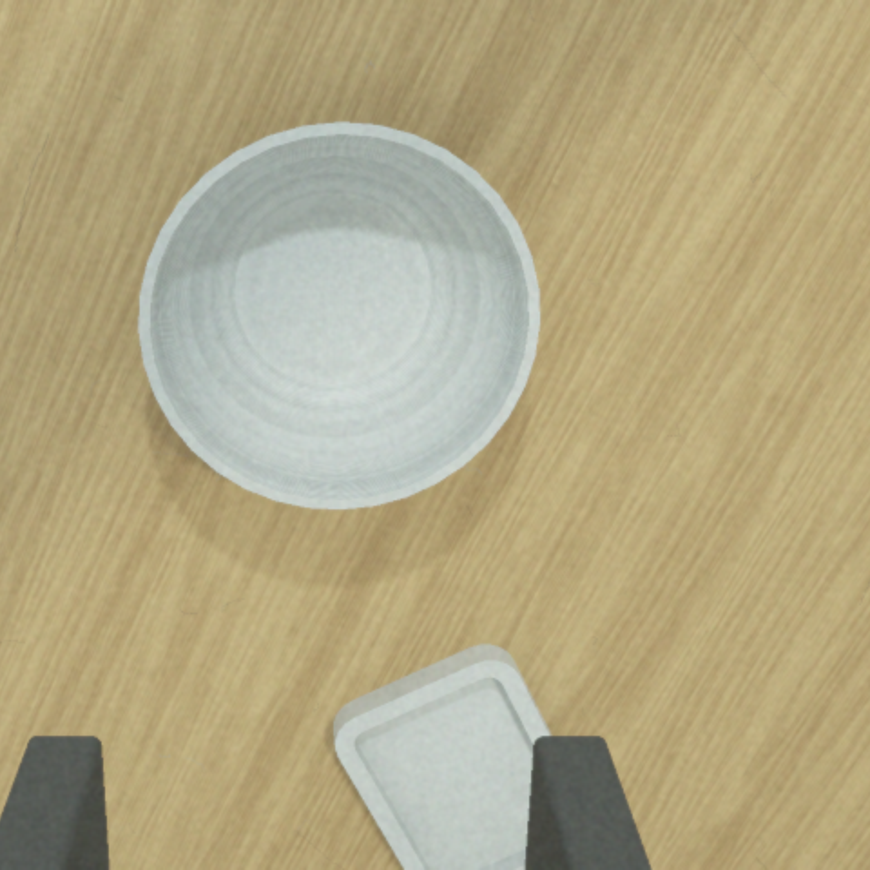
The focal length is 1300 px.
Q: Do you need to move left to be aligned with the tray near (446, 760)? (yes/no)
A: no
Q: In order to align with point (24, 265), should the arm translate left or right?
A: left
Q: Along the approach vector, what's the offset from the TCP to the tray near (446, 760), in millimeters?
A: 278 millimeters
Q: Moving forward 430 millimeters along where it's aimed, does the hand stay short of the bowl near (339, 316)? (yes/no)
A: no
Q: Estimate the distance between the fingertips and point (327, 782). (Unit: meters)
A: 0.338 meters
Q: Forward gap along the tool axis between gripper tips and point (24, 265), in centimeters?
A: 27.0 centimeters
